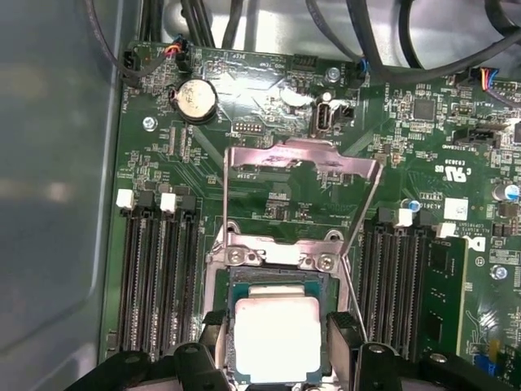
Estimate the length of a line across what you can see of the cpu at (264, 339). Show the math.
Physical size: about 4.3 cm
Endpoints: (233, 340), (321, 339)
Size in pixels = sqrt((321 - 233)^2 + (340 - 339)^2) = 88 px
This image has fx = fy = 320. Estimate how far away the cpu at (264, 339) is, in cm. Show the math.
Distance from the camera = focal length * physical size / size in pixels = 320 * 4.3 / 88 = 15.6 cm
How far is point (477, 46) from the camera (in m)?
0.192
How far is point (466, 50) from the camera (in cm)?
19.2
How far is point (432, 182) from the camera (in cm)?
17.6
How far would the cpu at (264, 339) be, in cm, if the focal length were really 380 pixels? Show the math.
Distance from the camera = focal length * physical size / size in pixels = 380 * 4.3 / 88 = 18.6 cm
